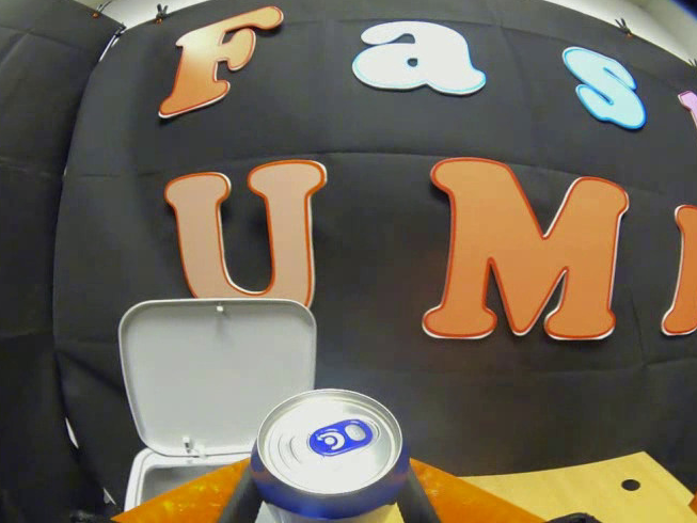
The spot at pixel (226,200) is at a depth of 60.5 cm.
The range from the camera to the spot at pixel (248,329) is 34.4 cm.
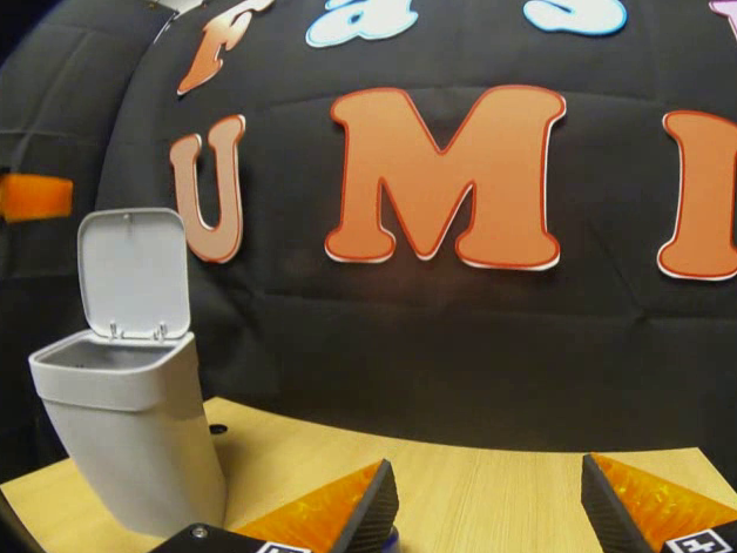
The spot at pixel (269,109) is at a depth of 64.9 cm.
The range from the camera to the spot at pixel (311,125) is 61.4 cm.
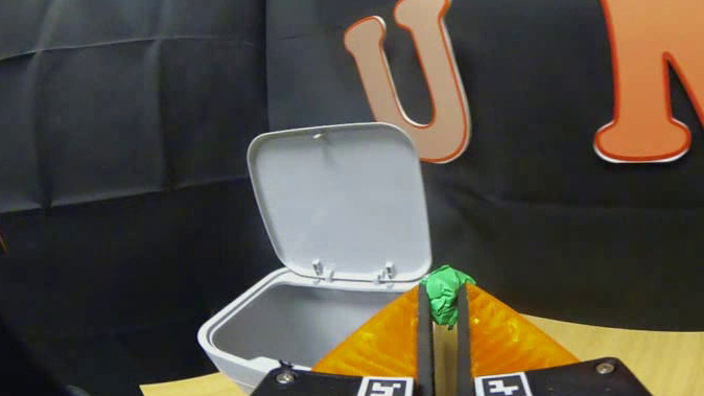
The spot at pixel (567,282) is at a depth of 43.7 cm.
The range from the camera to the green crumpled paper at pixel (447,290) is 14.1 cm.
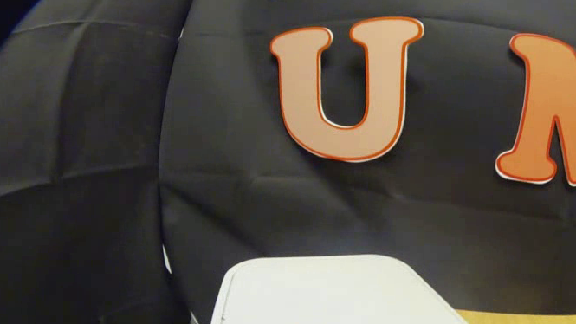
The spot at pixel (540,236) is at a depth of 36.8 cm.
The range from the camera to the spot at pixel (304,248) is 69.2 cm.
